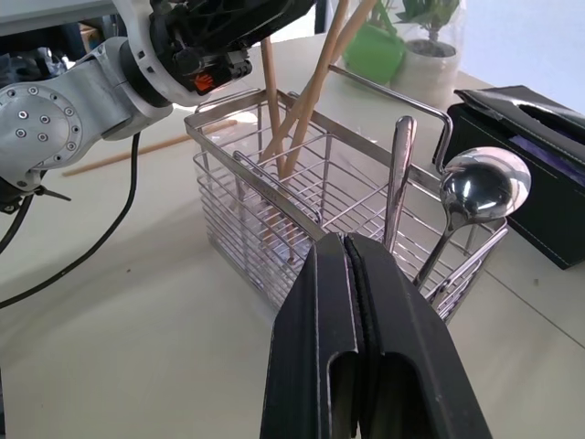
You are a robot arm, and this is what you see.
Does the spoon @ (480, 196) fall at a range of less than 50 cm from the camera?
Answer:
Yes
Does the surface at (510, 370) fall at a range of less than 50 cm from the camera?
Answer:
Yes
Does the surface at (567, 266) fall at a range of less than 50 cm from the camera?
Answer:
Yes
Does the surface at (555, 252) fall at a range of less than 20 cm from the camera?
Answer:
No
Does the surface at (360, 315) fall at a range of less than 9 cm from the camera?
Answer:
Yes
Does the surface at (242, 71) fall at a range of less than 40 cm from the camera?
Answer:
Yes
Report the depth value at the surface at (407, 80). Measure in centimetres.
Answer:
59.2 cm
